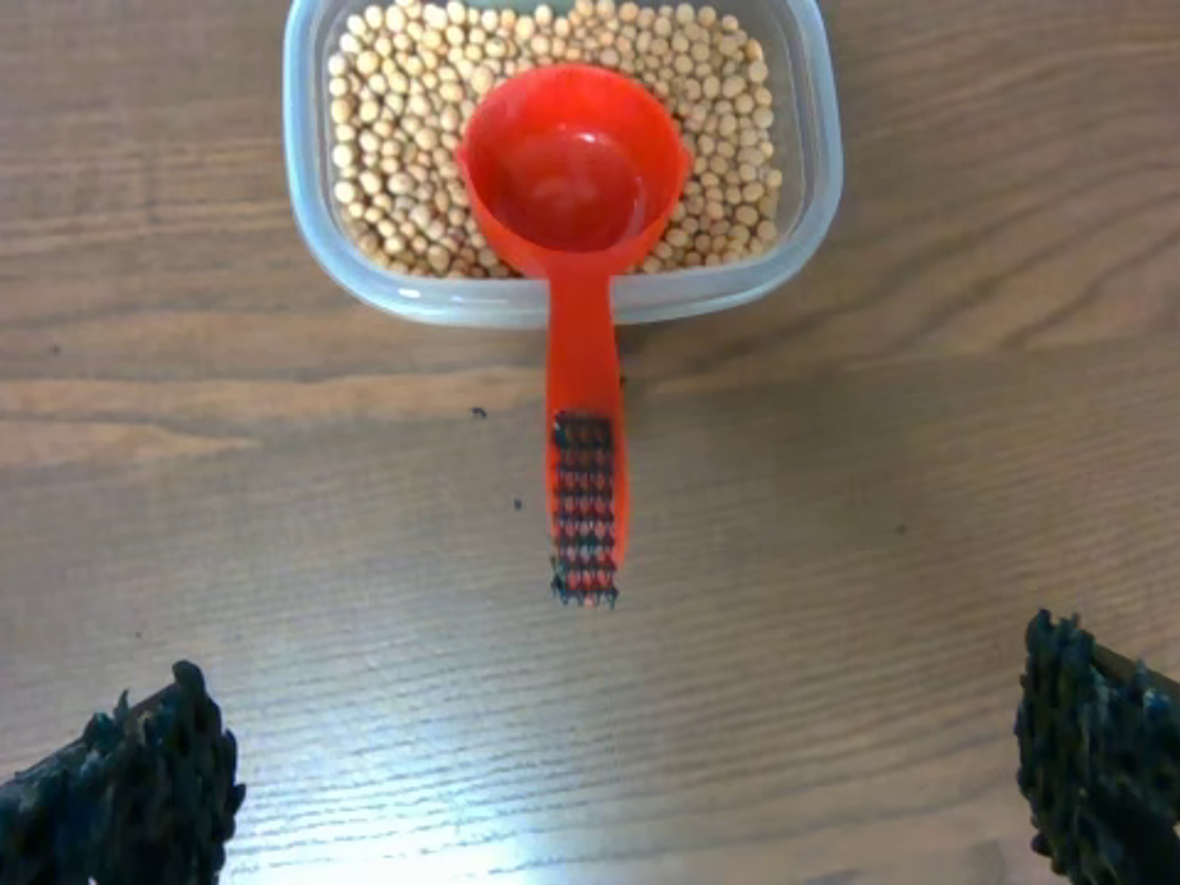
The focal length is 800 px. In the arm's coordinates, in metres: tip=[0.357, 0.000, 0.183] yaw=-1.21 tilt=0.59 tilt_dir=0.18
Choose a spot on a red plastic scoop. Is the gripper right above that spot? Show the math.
Red plastic scoop: at (574, 158)
Going straight down, the gripper lands at: (534, 618)
Offset right in the picture: about 0.008 m
Offset up in the picture: about 0.139 m
Picture right, in the arm's axes = (cos(yaw), sin(yaw)) = (cos(-1.21), sin(-1.21)) = (0.353, -0.936)
Picture up, in the arm's axes = (-sin(yaw), cos(yaw)) = (0.936, 0.353)
Move = offset right * picture right + offset up * picture up = 0.008 * (0.353, -0.936) + 0.139 * (0.936, 0.353) = (0.133, 0.042) m
Goal = tip + move = (0.357, 0.000) + (0.133, 0.042) = (0.490, 0.042) m
Distance to move = sqrt(0.133^2 + 0.042^2) = 0.139 m
Lined up (within 0.02 m)? 0.139 >= 0.02, so no
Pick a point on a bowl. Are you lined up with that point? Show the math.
Bowl: at (699, 291)
Going straight down, the gripper lands at: (534, 618)
Offset right in the picture: about 0.043 m
Offset up in the picture: about 0.096 m
Picture right, in the arm's axes = (cos(yaw), sin(yaw)) = (cos(-1.21), sin(-1.21)) = (0.353, -0.936)
Picture up, in the arm's axes = (-sin(yaw), cos(yaw)) = (0.936, 0.353)
Move = offset right * picture right + offset up * picture up = 0.043 * (0.353, -0.936) + 0.096 * (0.936, 0.353) = (0.105, -0.006) m
Goal = tip + move = (0.357, 0.000) + (0.105, -0.006) = (0.462, -0.006) m
Distance to move = sqrt(0.105^2 + (-0.006)^2) = 0.105 m
Lined up (within 0.02 m)? 0.105 >= 0.02, so no
